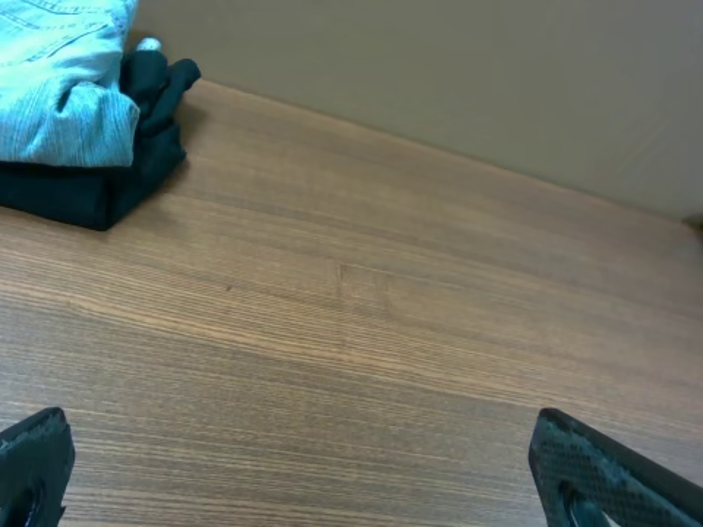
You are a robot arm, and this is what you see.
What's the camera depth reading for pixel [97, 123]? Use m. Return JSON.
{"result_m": 0.265}

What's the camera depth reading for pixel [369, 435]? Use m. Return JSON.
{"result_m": 0.260}

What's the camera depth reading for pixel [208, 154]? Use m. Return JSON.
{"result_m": 0.417}

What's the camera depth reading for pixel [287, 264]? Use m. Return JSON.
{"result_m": 0.342}

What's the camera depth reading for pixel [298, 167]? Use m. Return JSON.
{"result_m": 0.455}

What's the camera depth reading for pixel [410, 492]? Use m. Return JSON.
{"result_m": 0.244}

